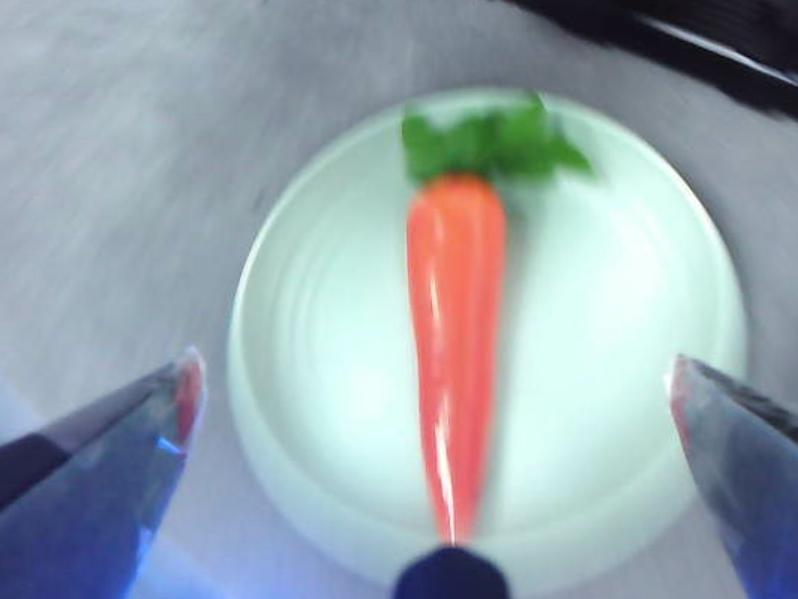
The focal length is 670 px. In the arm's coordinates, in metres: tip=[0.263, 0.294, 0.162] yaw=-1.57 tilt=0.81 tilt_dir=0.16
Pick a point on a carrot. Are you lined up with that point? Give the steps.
Carrot: at (453, 328)
Going straight down, the gripper lands at: (499, 464)
Error right in the picture ≈ -0.014 m
Error up in the picture ≈ 0.047 m
Picture right, in the arm's axes = (cos(yaw), sin(yaw)) = (cos(-1.57), sin(-1.57)) = (0.001, -1.000)
Picture up, in the arm's axes = (-sin(yaw), cos(yaw)) = (1.000, 0.001)
Move = error right × picture right + error up × picture up = -0.014 × (0.001, -1.000) + 0.047 × (1.000, 0.001) = (0.047, 0.014) m
Target = tip + move = (0.263, 0.294) + (0.047, 0.014) = (0.310, 0.308) m
Distance to move = √(0.047² + 0.014²) = 0.049 m
Lined up (within 0.02 m)? 0.049 ≥ 0.02, so no
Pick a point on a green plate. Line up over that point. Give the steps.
Green plate: at (623, 334)
Going straight down, the gripper lands at: (499, 464)
Error right in the picture ≈ 0.053 m
Error up in the picture ≈ 0.050 m
Picture right, in the arm's axes = (cos(yaw), sin(yaw)) = (cos(-1.57), sin(-1.57)) = (0.001, -1.000)
Picture up, in the arm's axes = (-sin(yaw), cos(yaw)) = (1.000, 0.001)
Move = error right × picture right + error up × picture up = 0.053 × (0.001, -1.000) + 0.050 × (1.000, 0.001) = (0.050, -0.053) m
Target = tip + move = (0.263, 0.294) + (0.050, -0.053) = (0.313, 0.241) m
Distance to move = √(0.050² + (-0.053)²) = 0.073 m
Lined up before moving (within 0.02 m)? 0.073 ≥ 0.02, so no
